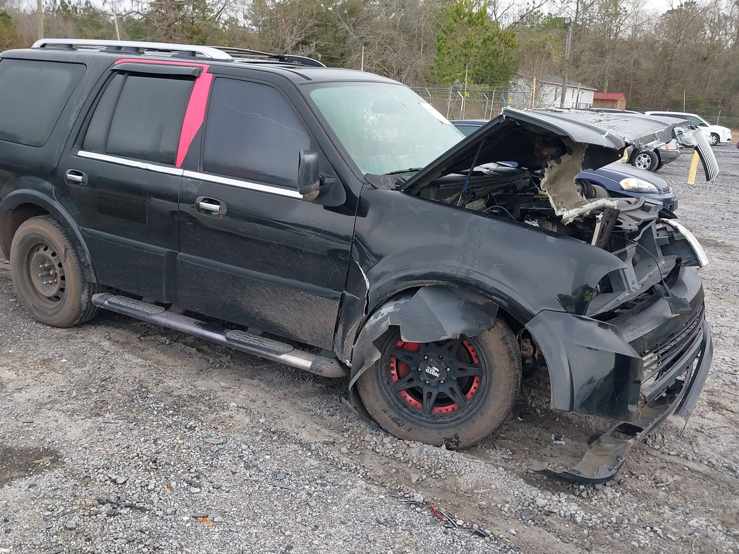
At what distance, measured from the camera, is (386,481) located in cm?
323

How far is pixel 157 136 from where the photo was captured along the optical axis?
411 cm

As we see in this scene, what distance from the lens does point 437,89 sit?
27.8 m

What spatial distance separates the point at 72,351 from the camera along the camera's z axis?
4.53 meters

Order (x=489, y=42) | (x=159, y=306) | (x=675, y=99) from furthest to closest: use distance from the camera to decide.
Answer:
(x=675, y=99) → (x=489, y=42) → (x=159, y=306)

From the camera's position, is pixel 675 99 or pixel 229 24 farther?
pixel 675 99

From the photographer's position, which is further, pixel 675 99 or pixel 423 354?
pixel 675 99

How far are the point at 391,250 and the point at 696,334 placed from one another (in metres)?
1.86

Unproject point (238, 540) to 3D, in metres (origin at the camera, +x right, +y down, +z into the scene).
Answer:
(-0.56, 1.14, 2.74)

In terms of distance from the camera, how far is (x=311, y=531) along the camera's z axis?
2830 millimetres

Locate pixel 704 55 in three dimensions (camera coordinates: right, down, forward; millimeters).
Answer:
(23763, -15767, 45098)

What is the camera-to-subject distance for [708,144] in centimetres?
350

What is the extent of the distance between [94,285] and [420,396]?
8.73 ft

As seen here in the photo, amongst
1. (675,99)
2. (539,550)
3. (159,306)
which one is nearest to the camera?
(539,550)

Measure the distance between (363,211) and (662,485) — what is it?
2.11 meters

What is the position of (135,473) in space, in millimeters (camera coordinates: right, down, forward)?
(-1171, 983, 3164)

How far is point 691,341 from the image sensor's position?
144 inches

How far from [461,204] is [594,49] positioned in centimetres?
5273

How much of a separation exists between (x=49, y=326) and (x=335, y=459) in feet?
9.32

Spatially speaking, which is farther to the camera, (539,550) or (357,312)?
(357,312)

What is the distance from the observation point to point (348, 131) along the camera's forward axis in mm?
3768

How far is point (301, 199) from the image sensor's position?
3.63m

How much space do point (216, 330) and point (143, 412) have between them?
664 millimetres
